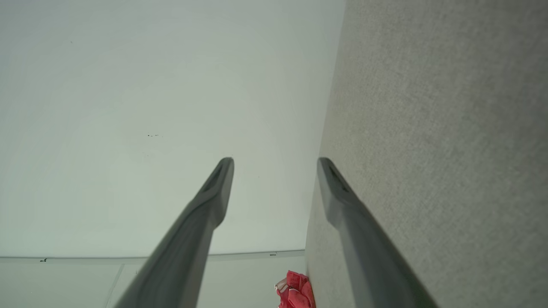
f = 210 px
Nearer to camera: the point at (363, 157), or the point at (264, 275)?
the point at (363, 157)
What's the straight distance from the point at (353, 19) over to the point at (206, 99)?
18.2 in
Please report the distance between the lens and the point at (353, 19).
10.5 in
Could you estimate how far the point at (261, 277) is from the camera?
41.3 in
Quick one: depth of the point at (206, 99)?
24.3 in
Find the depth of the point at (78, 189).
31.5 in
